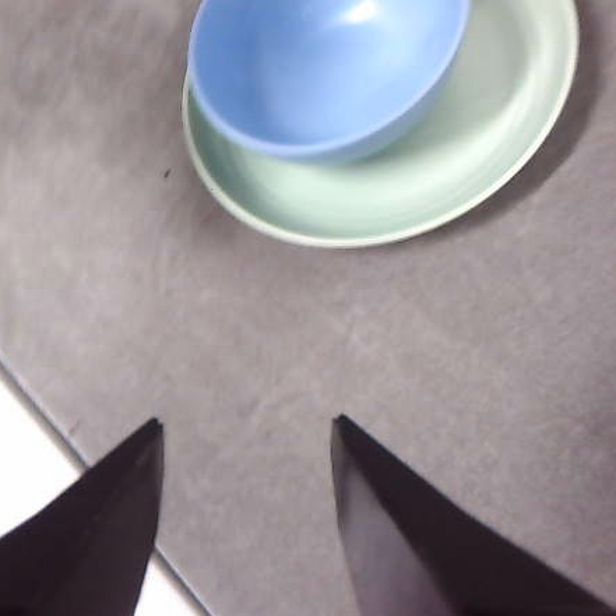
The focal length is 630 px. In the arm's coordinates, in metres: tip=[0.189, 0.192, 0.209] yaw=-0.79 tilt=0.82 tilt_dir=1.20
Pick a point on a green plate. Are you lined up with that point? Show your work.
Green plate: pixel (504, 94)
Going straight down, the gripper lands at: (407, 489)
Offset right in the picture ≈ 0.064 m
Offset up in the picture ≈ 0.186 m
Picture right, in the arm's axes = (cos(yaw), sin(yaw)) = (cos(-0.79), sin(-0.79)) = (0.704, -0.710)
Picture up, in the arm's axes = (-sin(yaw), cos(yaw)) = (0.710, 0.704)
Move = offset right · picture right + offset up · picture up = 0.064 · (0.704, -0.710) + 0.186 · (0.710, 0.704) = (0.177, 0.086) m
Target = tip + move = (0.189, 0.192) + (0.177, 0.086) = (0.366, 0.278) m
Length of the move = √(0.177² + 0.086²) = 0.197 m
Lined up (within 0.02 m)? 0.197 ≥ 0.02, so no
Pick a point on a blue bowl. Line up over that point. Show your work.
Blue bowl: pixel (321, 52)
Going straight down, the gripper lands at: (407, 489)
Offset right in the picture ≈ -0.025 m
Offset up in the picture ≈ 0.232 m
Picture right, in the arm's axes = (cos(yaw), sin(yaw)) = (cos(-0.79), sin(-0.79)) = (0.704, -0.710)
Picture up, in the arm's axes = (-sin(yaw), cos(yaw)) = (0.710, 0.704)
Move = offset right · picture right + offset up · picture up = -0.025 · (0.704, -0.710) + 0.232 · (0.710, 0.704) = (0.147, 0.181) m
Target = tip + move = (0.189, 0.192) + (0.147, 0.181) = (0.336, 0.373) m
Length of the move = √(0.147² + 0.181²) = 0.233 m
Lined up before moving (within 0.02 m)? 0.233 ≥ 0.02, so no
